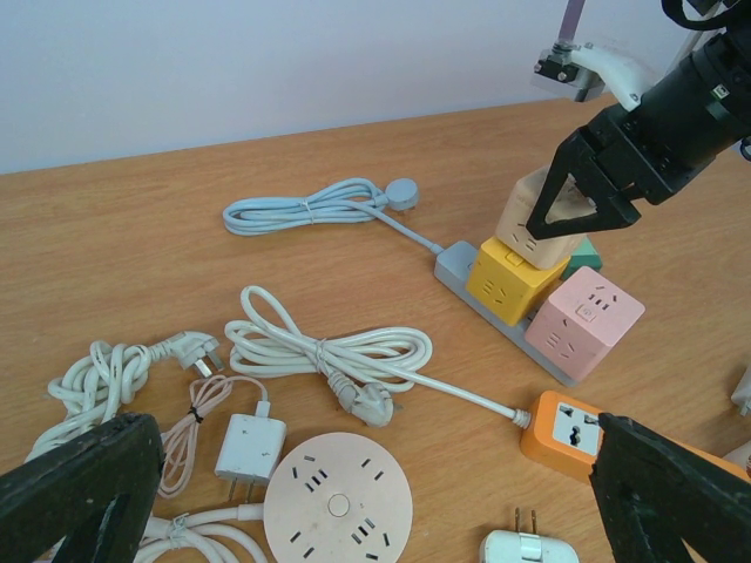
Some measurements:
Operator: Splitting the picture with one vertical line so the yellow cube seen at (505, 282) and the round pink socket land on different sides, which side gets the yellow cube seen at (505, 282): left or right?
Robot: right
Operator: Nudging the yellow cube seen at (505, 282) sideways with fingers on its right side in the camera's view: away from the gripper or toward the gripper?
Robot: toward the gripper
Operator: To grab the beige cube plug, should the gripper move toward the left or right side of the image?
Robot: right
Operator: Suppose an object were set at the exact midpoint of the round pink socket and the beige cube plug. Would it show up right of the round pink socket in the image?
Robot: yes
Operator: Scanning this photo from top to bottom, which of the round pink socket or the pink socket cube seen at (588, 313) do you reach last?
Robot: the round pink socket
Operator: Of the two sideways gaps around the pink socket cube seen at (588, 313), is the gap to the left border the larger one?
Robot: yes
